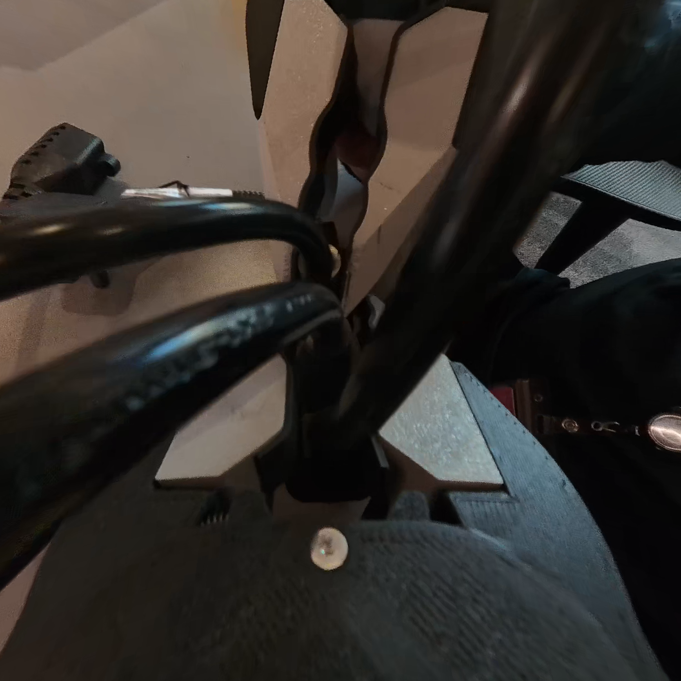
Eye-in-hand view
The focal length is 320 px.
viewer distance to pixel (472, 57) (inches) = 4
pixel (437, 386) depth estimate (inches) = 3
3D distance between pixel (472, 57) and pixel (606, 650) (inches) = 5
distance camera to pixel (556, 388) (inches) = 10
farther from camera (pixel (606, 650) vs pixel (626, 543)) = pixel (626, 543)
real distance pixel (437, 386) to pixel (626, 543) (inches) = 9
